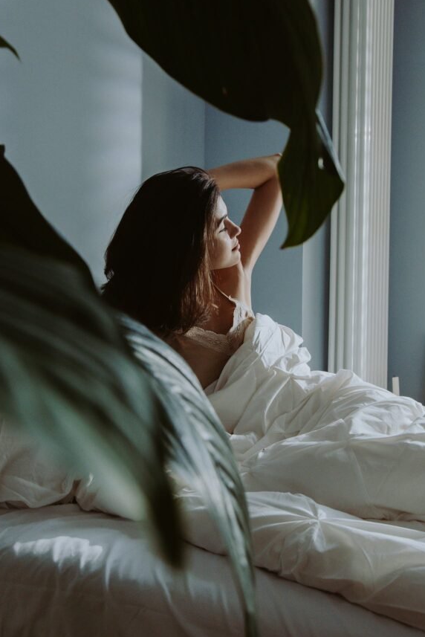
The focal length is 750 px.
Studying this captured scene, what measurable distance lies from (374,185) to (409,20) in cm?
98

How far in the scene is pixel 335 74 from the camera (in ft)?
11.0

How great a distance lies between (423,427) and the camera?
144 cm

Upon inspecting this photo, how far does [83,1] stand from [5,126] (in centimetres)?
59

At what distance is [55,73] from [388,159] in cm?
205

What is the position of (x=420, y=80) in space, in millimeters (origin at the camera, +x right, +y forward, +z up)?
(1051, 3766, 1199)

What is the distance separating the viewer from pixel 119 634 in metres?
1.07

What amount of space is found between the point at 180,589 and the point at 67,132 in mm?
1480

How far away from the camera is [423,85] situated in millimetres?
3760

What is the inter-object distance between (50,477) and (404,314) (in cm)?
277

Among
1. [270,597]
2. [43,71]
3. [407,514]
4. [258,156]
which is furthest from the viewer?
[258,156]

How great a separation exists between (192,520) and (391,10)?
3.20 metres

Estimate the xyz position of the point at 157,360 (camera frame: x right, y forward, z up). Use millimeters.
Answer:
(-19, 264, -15)

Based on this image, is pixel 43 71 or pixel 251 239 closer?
pixel 43 71

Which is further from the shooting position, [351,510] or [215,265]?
[215,265]

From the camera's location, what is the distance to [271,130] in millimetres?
3140

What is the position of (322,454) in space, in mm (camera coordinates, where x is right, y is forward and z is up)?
(196, 1336, -243)

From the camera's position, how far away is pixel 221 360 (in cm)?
202

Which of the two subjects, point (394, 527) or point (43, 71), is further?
point (43, 71)

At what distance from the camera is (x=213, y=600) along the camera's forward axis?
3.42 feet

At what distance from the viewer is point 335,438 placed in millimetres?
1394

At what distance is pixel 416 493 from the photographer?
1.25 meters

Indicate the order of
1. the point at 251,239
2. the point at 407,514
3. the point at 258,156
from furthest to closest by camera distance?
the point at 258,156 → the point at 251,239 → the point at 407,514
